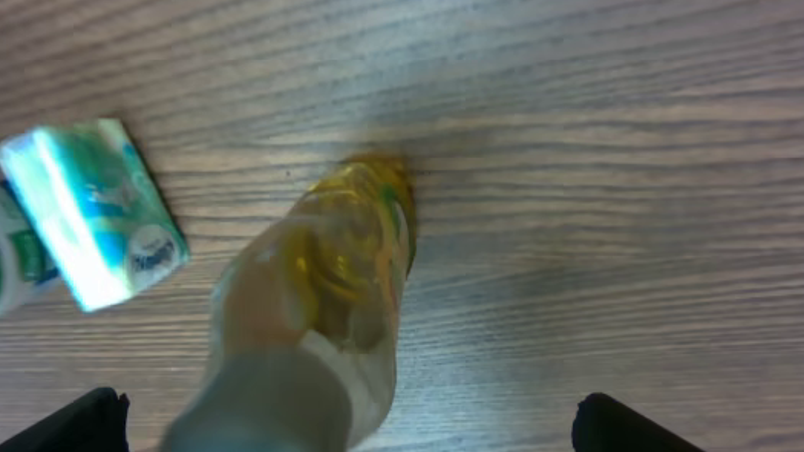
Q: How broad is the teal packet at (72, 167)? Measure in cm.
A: 5.3 cm.
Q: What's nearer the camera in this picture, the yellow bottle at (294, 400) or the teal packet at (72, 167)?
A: The yellow bottle.
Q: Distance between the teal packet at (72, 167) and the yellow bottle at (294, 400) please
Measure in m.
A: 0.161 m.
